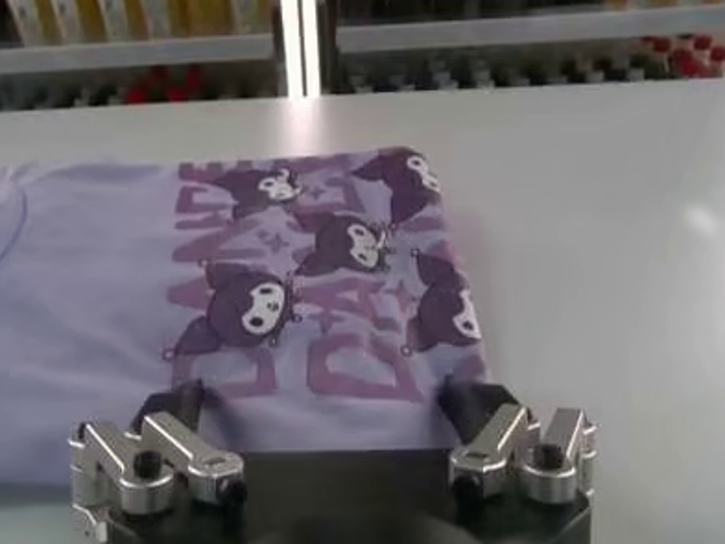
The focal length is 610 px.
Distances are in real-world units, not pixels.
[INFO] distance from the spot at (290, 201) to the spot at (152, 476): 165 mm.
[INFO] the spot at (152, 476) camera depth: 148 mm.
[INFO] the spot at (290, 201) behind the spot at (668, 526) (depth): 103 mm.
[INFO] which farther the spot at (104, 78) vs the spot at (554, 500): The spot at (104, 78).
